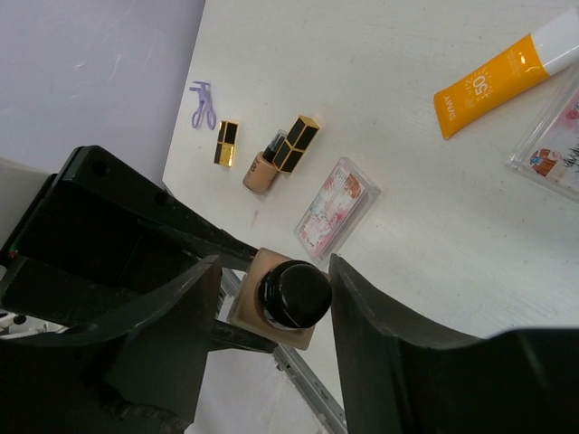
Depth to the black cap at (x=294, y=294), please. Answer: about 11 cm
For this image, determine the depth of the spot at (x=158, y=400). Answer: about 8 cm
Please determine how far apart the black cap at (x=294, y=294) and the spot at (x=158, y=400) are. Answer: about 5 cm
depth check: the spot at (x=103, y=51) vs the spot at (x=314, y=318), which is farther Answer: the spot at (x=103, y=51)
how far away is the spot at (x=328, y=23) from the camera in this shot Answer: about 45 cm
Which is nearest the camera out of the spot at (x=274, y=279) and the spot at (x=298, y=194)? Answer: the spot at (x=274, y=279)
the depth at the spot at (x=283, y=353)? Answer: about 48 cm
